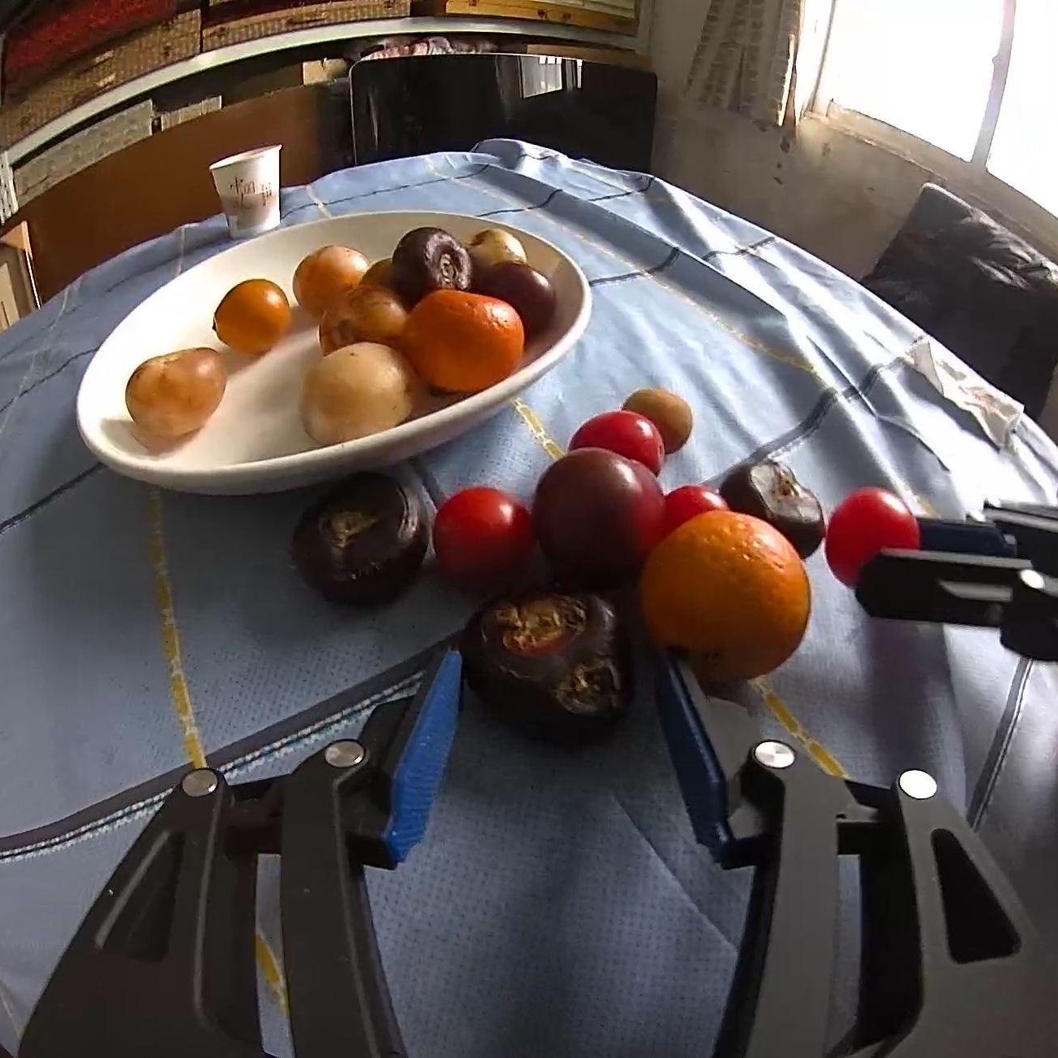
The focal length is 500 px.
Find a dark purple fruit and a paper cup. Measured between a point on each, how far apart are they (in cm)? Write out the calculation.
Dark purple fruit: at (548, 659), depth: about 11.9 cm
Paper cup: at (246, 177), depth: about 30.1 cm
Gap in the image plane: about 45.6 cm
Depth gap = 30.1 - 11.9 = 18.2 cm
Distance = sqrt(gap in the image plane^2 + depth gap^2) = sqrt(45.6^2 + 18.2^2) = 49.1 cm
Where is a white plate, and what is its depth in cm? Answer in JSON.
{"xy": [255, 446], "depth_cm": 16.9}
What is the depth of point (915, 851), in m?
0.047
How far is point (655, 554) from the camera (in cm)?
12.9
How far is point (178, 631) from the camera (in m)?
0.129
